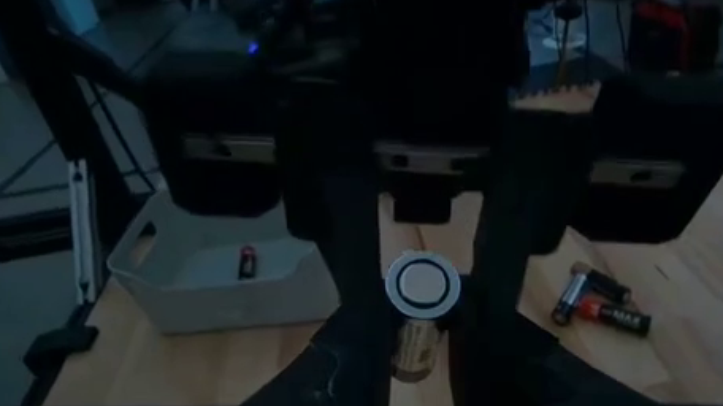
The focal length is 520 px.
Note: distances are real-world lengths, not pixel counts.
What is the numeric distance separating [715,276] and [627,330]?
3.87 inches

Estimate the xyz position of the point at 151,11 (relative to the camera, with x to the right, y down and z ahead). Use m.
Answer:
(-1.817, -1.649, 4.481)

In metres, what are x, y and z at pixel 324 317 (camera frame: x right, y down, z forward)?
(-0.032, 0.099, 0.441)

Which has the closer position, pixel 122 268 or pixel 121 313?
pixel 122 268

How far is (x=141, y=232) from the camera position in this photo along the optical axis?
497mm

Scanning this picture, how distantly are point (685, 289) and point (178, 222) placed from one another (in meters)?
0.465

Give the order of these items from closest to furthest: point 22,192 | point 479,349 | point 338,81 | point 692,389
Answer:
point 479,349 < point 338,81 < point 692,389 < point 22,192

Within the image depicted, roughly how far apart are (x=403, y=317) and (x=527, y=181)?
0.077m

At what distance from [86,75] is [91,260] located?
188mm

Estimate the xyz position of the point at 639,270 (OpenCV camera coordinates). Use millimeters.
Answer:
(231, 56, 423)

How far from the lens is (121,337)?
465mm

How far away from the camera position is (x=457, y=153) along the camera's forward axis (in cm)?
17.0

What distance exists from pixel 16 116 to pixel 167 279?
3.945 metres

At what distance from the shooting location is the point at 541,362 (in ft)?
0.222

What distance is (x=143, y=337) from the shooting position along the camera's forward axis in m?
0.461

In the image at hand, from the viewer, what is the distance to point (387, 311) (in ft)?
0.292

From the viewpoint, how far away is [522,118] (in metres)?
0.151

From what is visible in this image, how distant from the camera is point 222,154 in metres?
0.169

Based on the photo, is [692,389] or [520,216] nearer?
[520,216]

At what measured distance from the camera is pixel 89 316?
19.59 inches

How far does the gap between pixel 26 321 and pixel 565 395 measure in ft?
1.950

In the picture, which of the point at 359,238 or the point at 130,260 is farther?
the point at 130,260

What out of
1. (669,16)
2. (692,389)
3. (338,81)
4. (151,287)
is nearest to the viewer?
(338,81)
